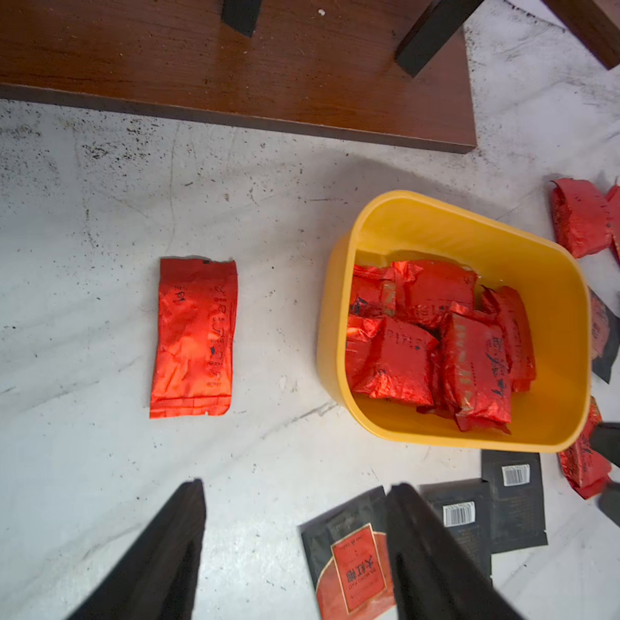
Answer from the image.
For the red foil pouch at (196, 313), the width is 1.9 in.
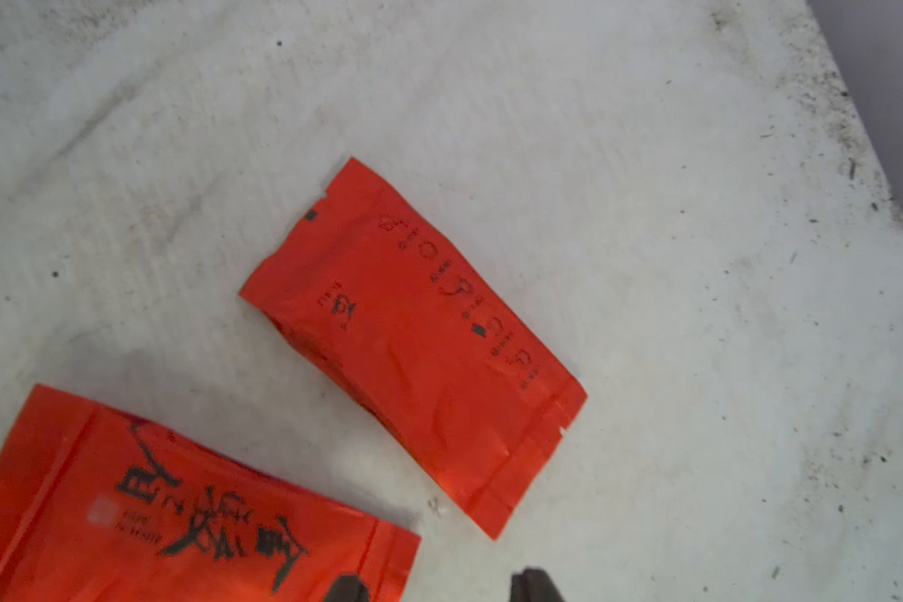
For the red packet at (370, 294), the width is 2.0 in.
